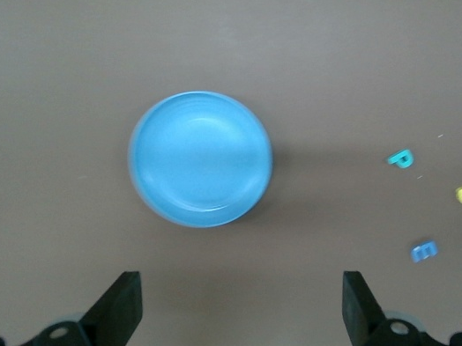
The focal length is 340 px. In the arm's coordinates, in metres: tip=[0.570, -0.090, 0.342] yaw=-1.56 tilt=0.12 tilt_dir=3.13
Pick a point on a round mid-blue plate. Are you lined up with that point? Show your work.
Round mid-blue plate: at (200, 148)
Going straight down, the gripper lands at: (257, 145)
Gap right in the picture ≈ -0.084 m
Gap up in the picture ≈ -0.004 m
Picture right, in the arm's axes = (cos(yaw), sin(yaw)) = (cos(-1.56), sin(-1.56)) = (0.011, -1.000)
Picture up, in the arm's axes = (-sin(yaw), cos(yaw)) = (1.000, 0.011)
Move = gap right × picture right + gap up × picture up = -0.084 × (0.011, -1.000) + (-0.004) × (1.000, 0.011) = (-0.005, 0.084) m
Goal = tip + move = (0.570, -0.090) + (-0.005, 0.084) = (0.565, -0.006) m
Distance to move = √((-0.005)² + 0.084²) = 0.084 m
Lined up (within 0.02 m)? 0.084 ≥ 0.02, so no
